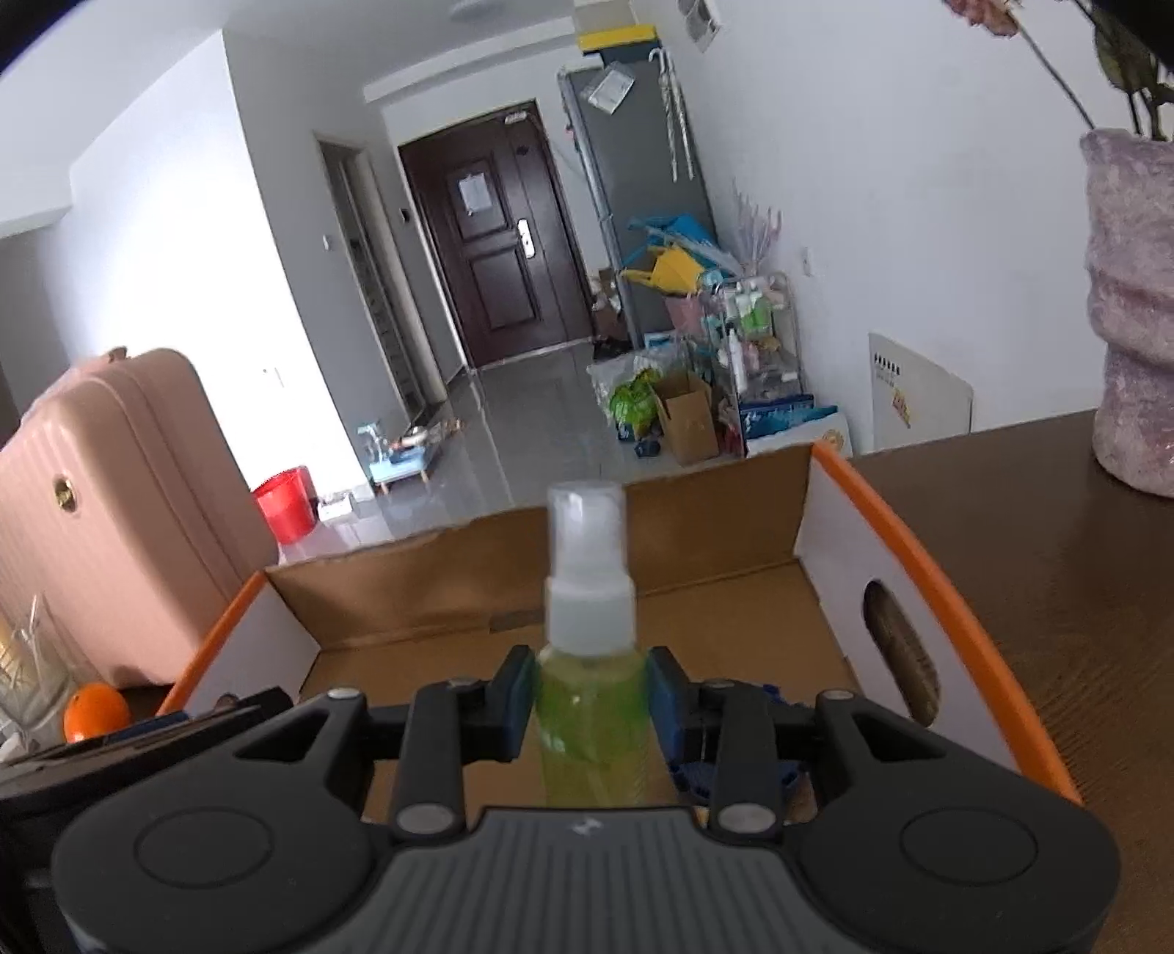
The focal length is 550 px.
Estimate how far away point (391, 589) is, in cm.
29.5
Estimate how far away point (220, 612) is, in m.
0.315
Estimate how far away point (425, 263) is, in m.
3.818
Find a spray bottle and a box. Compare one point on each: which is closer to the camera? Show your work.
Spray bottle: pixel (593, 693), depth ≈ 11.5 cm
Box: pixel (682, 412), depth ≈ 195.7 cm
Compare the depths: 11.5 < 195.7
Closer to the camera: spray bottle
